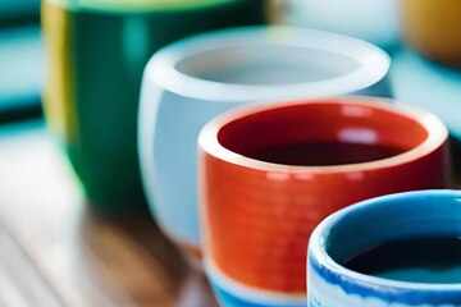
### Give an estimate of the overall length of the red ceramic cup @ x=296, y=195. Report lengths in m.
~0.083 meters

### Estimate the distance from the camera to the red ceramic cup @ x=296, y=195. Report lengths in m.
~0.621 meters

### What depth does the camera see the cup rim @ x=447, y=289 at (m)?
~0.532 meters

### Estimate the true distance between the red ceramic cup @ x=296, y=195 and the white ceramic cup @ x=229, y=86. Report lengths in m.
~0.101 meters

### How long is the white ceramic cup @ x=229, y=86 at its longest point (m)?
~0.090 meters

